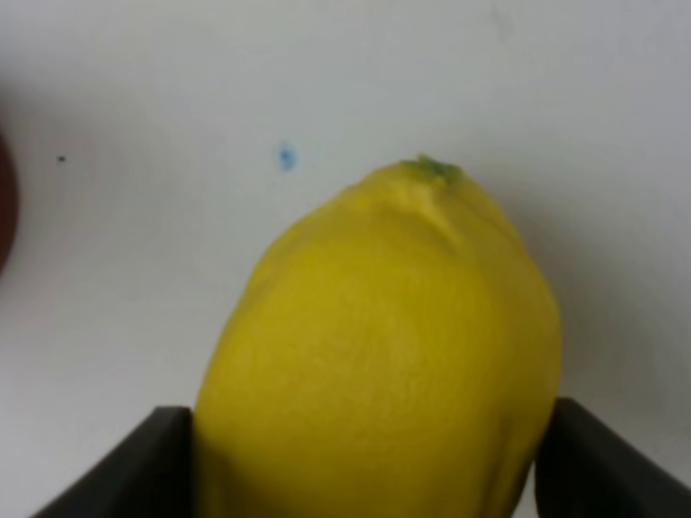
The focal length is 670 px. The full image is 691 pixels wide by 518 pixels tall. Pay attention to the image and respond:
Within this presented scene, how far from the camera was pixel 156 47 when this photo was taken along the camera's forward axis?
178 mm

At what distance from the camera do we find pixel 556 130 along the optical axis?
0.522 ft

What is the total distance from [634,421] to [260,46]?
12.2 cm

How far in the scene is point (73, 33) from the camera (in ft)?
0.600

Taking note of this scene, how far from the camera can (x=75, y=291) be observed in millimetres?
187

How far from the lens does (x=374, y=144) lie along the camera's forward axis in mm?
168

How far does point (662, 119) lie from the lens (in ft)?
0.506

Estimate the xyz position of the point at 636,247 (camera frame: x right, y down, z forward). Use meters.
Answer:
(0.066, -0.003, 0.156)

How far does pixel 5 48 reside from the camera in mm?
188

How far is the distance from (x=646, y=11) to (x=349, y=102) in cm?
7.0

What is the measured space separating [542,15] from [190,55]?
87mm

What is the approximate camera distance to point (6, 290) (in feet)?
0.629

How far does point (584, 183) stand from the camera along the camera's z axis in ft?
0.519

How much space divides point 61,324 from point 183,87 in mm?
73

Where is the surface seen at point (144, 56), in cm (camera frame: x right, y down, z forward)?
(-5.3, -5.3, 17.9)

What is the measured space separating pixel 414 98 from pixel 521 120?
0.026 m

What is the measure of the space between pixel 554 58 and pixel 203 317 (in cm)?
10.8

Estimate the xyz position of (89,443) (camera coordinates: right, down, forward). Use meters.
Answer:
(-0.041, 0.030, 0.110)
